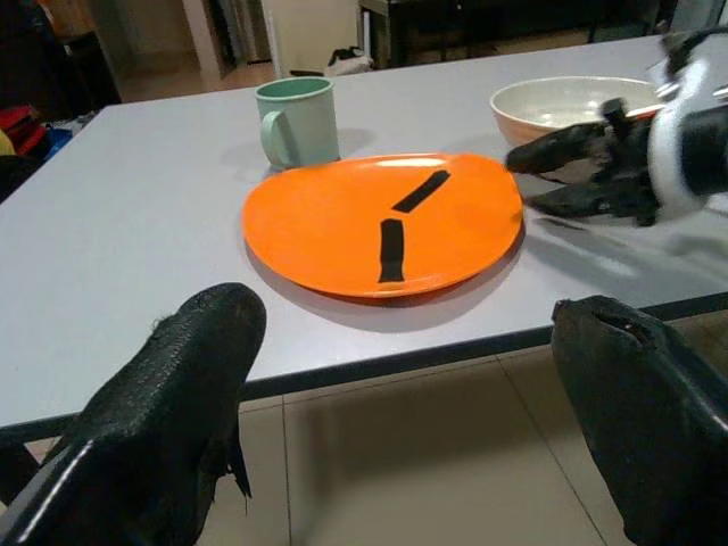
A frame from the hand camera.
[request] Please tell me the depth of the spot at pixel <358, 360> as seen from the camera. Give it in cm. No need to be exact. Just the number.
[reply] 26
[request] The spot at pixel <250, 325> vs the spot at pixel <698, 130>: is the first one nearer the camera?
[reply] Yes
[request] By how much does the camera's distance to the spot at pixel <325, 448> exceed its distance to the spot at pixel <513, 230>? Give it in cm. No need to be exact. Just the number.
[reply] 60
[request] Taking depth into account, what's the distance between the spot at pixel <513, 230> and the spot at pixel <328, 89>? Give it in cm. No need to be exact. Just the number.
[reply] 23
[request] Let me check the distance from the spot at pixel <698, 130> to the spot at pixel <325, 448>. Give it in cm. No need to be exact. Just the number.
[reply] 86
[request] depth from camera for the spot at pixel <623, 412>
Give it in cm. No need to be exact. Just the number.
[reply] 8
[request] For the log: distance between the spot at pixel <358, 360> and the spot at pixel <250, 325>? Give it in cm. No need to be exact. Just the number.
[reply] 17
